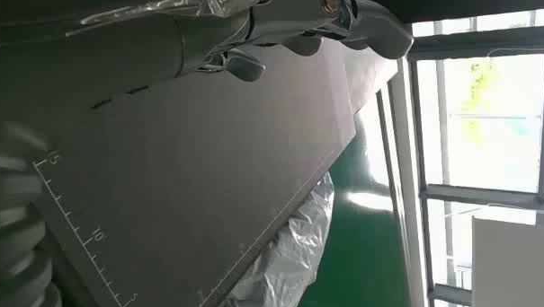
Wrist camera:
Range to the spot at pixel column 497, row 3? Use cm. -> Approximately 26.7 cm.
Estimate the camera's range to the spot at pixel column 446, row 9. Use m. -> Approximately 0.288 m.
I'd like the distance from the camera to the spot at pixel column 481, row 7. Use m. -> Approximately 0.275 m.
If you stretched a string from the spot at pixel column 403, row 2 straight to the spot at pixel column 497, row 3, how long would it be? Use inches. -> Approximately 2.8 in.
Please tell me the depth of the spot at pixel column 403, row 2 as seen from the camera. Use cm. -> Approximately 30.5 cm.
